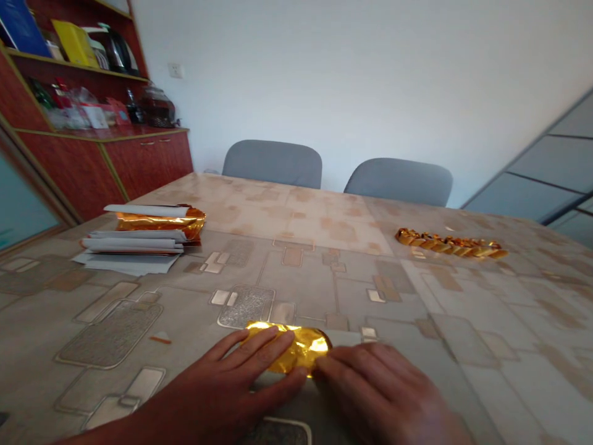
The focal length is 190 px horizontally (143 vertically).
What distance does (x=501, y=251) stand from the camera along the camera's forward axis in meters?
0.479

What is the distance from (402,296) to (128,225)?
0.523 m

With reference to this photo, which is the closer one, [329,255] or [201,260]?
[201,260]

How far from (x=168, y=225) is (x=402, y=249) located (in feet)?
1.693

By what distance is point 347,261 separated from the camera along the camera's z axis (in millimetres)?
395

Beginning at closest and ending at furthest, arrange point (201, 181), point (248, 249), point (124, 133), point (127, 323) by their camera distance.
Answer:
point (127, 323)
point (248, 249)
point (201, 181)
point (124, 133)

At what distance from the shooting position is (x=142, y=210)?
335mm

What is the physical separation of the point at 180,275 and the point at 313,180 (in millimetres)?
658

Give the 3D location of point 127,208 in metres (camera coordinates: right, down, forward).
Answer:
(-0.301, -0.034, 0.331)

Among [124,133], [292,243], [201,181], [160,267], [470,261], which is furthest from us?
[124,133]

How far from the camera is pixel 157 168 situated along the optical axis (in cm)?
128.5

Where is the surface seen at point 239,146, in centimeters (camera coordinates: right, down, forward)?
(-22.3, -39.2, 73.5)

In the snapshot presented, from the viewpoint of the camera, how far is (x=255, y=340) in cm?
22.2

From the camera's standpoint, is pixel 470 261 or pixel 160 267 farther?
pixel 470 261

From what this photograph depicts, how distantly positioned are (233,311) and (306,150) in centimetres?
75.3

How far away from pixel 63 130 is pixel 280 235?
4.238 ft

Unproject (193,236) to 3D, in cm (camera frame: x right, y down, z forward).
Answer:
(-19.4, 3.4, 35.8)

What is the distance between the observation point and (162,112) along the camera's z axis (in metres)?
1.271

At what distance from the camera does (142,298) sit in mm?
257

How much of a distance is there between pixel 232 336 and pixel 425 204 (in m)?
0.851

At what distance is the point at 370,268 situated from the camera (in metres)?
0.387

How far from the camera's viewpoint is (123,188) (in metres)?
1.054

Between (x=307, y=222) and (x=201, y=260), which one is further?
(x=307, y=222)
